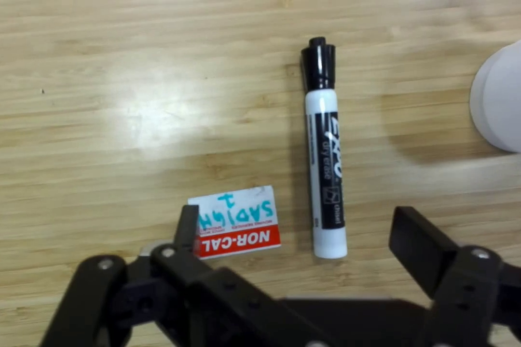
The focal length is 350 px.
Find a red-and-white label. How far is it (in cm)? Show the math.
Location: (239, 223)
Opposite edges: (229, 191), (239, 253)
Size in pixels = sqrt((239 - 229)**2 + (253 - 191)**2) = 63 px
True size ~ 3.7 cm
Distance from the camera = focal length * true size / size in pixels = 350 * 3.7 / 63 = 20.6 cm
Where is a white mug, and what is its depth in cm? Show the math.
Location: (513, 97)
Opposite edges: (504, 46), (504, 150)
Size in pixels = 150 - 46 = 104 px
True size ~ 5.7 cm
Distance from the camera = focal length * true size / size in pixels = 350 * 5.7 / 104 = 19.2 cm
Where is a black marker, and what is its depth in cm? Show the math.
Location: (326, 154)
Opposite edges: (316, 37), (330, 259)
Size in pixels = sqrt((330 - 316)**2 + (259 - 37)**2) = 222 px
True size ~ 12.0 cm
Distance from the camera = focal length * true size / size in pixels = 350 * 12.0 / 222 = 18.9 cm
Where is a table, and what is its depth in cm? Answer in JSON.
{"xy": [44, 159], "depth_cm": 19.7}
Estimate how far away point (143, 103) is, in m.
0.196
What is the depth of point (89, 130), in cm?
19.6
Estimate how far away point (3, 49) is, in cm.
18.9
